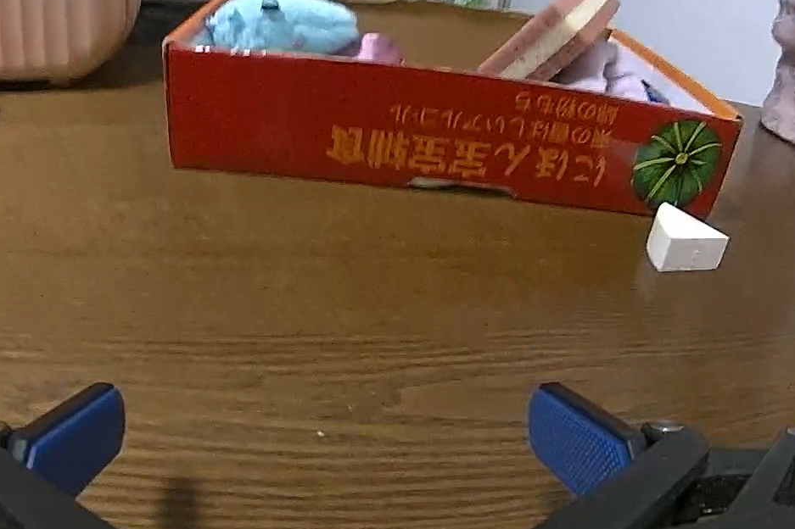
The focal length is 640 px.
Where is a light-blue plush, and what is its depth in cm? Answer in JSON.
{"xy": [281, 16], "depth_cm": 34.7}
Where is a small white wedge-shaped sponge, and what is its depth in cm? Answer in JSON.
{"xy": [684, 243], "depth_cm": 28.8}
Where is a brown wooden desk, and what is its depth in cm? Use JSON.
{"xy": [247, 277], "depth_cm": 26.5}
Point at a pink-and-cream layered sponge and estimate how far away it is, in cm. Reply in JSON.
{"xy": [557, 23], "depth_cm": 32.4}
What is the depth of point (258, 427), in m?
0.196
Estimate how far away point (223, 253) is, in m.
0.279
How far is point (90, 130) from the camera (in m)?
0.387
